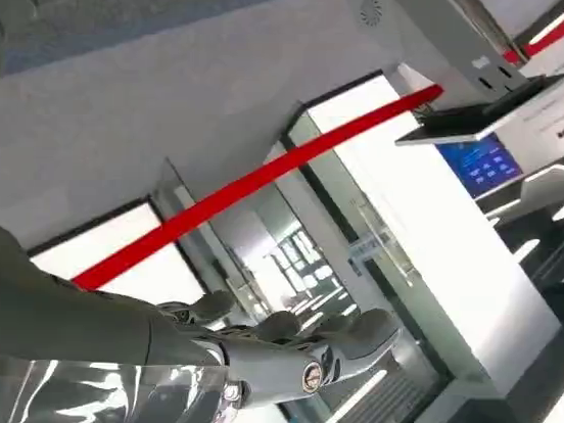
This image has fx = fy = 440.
(1) Is the separation between point 120,148 and the camera under 200 centimetres? (Y/N)
Solution: N
(2) Please tell me the depth of point 105,226 as seen from the camera. Reply in plain English.
Solution: The camera is 336 centimetres from point 105,226.
(3) For this image, is the camera closer to point 56,234 or not, when compared with point 424,411? (Y/N)
Solution: Y
